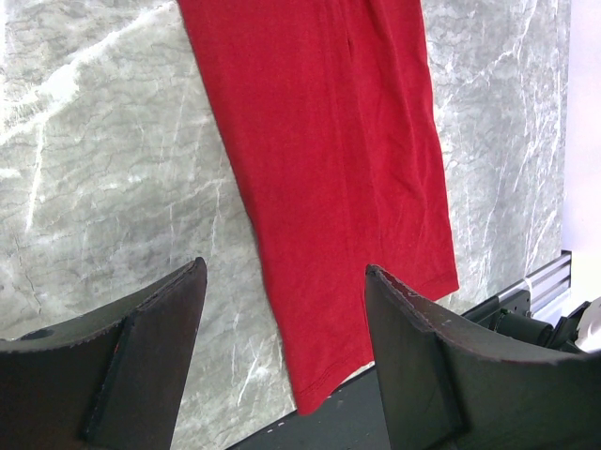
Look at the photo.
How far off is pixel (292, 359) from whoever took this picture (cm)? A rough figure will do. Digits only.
30
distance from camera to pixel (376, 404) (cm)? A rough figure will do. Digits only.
37
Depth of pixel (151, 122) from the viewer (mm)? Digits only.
221
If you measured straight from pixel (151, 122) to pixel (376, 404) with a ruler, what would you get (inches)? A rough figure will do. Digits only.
13
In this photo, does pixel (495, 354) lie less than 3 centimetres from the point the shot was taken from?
No.
